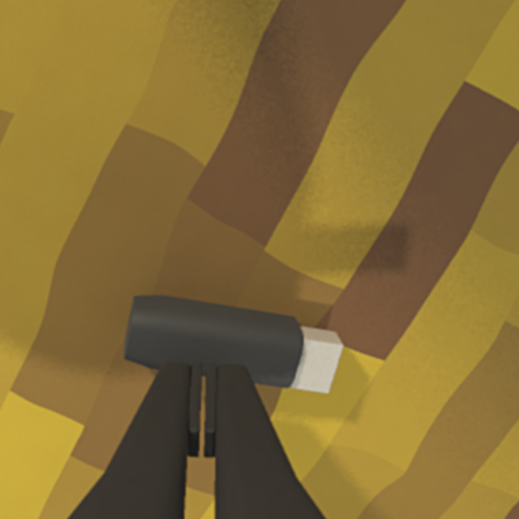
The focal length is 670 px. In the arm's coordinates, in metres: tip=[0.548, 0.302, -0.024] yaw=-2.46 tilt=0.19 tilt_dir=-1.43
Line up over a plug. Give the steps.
Plug: at (232, 341)
Where the gripper would land: (202, 362)
Offset right in the picture ~ 0.005 m
Offset up in the picture ~ 0.005 m
Picture right, in the arm's axes = (cos(yaw), sin(yaw)) = (cos(-2.46), sin(-2.46)) = (-0.777, -0.630)
Picture up, in the arm's axes = (-sin(yaw), cos(yaw)) = (0.630, -0.777)
Move = offset right * picture right + offset up * picture up = 0.005 * (-0.777, -0.630) + 0.005 * (0.630, -0.777) = (-0.001, -0.007) m
New position = tip + move = (0.548, 0.302) + (-0.001, -0.007) = (0.547, 0.295) m
Distance to move = sqrt((-0.001)**2 + (-0.007)**2) = 0.007 m
Lined up to begin with (within 0.02 m)? 0.007 < 0.02, so yes
